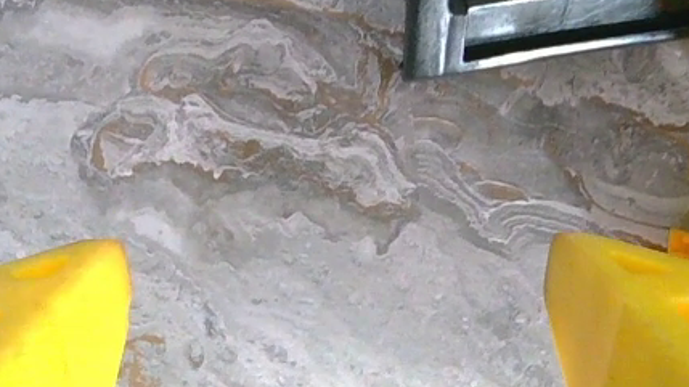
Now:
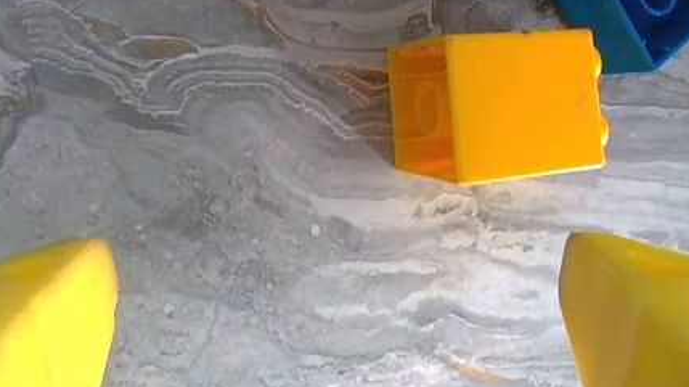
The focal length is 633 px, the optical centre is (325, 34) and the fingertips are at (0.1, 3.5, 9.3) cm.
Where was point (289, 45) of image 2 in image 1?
[594, 209]
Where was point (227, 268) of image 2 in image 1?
[519, 367]
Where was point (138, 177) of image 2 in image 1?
[471, 282]
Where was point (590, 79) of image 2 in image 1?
out of view
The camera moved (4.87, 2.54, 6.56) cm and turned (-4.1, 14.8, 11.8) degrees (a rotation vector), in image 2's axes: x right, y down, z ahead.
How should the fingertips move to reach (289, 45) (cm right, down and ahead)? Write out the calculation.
Match in image 1: (594, 209)
Lens distortion: small
Corrected for the turn = (594, 209) rotated by (4.1, -14.8, -11.8) degrees = (437, 113)
Disparity in x = 437 - 289 = 148 px
Pixels from centre = 437 - 325 = 112 px
Depth = (focal length × move right - pixels from centre × move ahead) / disparity = (633 × 4.87 - 112 × 6.56) / 148 = (3082.71 - 734.72) / 148 = 2347.99 / 148 = 15.9 cm
Right of the camera = (x - centre x) × depth / focal length = (289 - 325) × 15.9 / 633 = -0.9 cm
Down from the camera = (y - centre y) × depth / focal length = (45 - 34) × 15.9 / 633 = 0.3 cm
From the fingertips = (right, down, depth) - fingertips = (-0.9, 0.3, 15.9) - (0.1, 3.5, 9.3) = (-1.0, -3.2, 6.6) cm
Between the fingers? no
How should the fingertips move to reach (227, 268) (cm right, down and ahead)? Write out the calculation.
Match in image 1: (519, 367)
Lens distortion: small
Corrected for the turn = (519, 367) rotated by (4.1, -14.8, -11.8) degrees = (401, 269)
Disparity in x = 401 - 227 = 174 px
Pixels from centre = 401 - 325 = 76 px
Depth = (focal length × move right - pixels from centre × move ahead) / disparity = (633 × 4.87 - 76 × 6.56) / 174 = (3082.71 - 498.56) / 174 = 2584.15 / 174 = 14.9 cm
Right of the camera = (x - centre x) × depth / focal length = (227 - 325) × 14.9 / 633 = -2.3 cm
Down from the camera = (y - centre y) × depth / focal length = (268 - 34) × 14.9 / 633 = 5.5 cm
From the fingertips = (right, down, depth) - fingertips = (-2.3, 5.5, 14.9) - (0.1, 3.5, 9.3) = (-2.4, 2.0, 5.6) cm
Between the fingers? no
